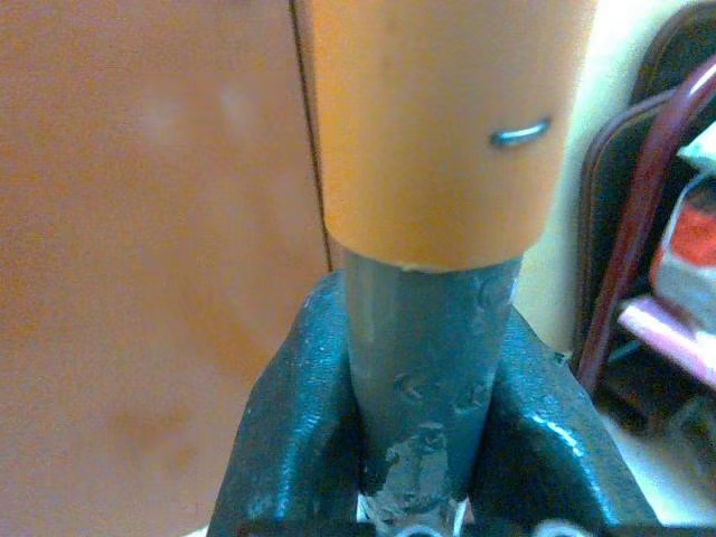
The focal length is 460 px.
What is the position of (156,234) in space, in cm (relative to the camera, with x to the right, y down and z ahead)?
(-25.5, -4.3, 55.8)

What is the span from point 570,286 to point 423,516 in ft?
3.157

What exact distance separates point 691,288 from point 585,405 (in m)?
0.830

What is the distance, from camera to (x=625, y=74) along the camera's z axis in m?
0.764

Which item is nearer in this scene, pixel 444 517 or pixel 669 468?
pixel 444 517

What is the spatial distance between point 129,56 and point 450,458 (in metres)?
0.526

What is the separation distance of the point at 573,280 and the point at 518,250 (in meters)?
0.972

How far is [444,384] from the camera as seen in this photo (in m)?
0.056

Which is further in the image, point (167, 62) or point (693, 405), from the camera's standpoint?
point (693, 405)

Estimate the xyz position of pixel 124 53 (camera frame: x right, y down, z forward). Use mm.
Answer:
(-241, -219, 455)

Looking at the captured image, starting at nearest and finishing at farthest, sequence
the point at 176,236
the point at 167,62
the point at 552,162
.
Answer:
the point at 552,162
the point at 167,62
the point at 176,236

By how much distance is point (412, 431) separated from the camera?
60 millimetres

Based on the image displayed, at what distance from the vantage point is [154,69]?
1.550 feet

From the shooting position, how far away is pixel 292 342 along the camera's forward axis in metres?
0.068

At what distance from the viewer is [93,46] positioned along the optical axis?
44.2cm

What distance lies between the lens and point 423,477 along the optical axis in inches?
2.56

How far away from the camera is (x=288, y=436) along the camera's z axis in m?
0.056

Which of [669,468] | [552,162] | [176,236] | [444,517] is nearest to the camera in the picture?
[552,162]

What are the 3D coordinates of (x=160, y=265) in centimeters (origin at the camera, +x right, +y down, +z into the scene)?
(-25.8, -0.5, 57.9)

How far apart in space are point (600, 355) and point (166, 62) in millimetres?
860

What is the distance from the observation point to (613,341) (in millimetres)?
849

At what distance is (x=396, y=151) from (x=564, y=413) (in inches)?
1.56
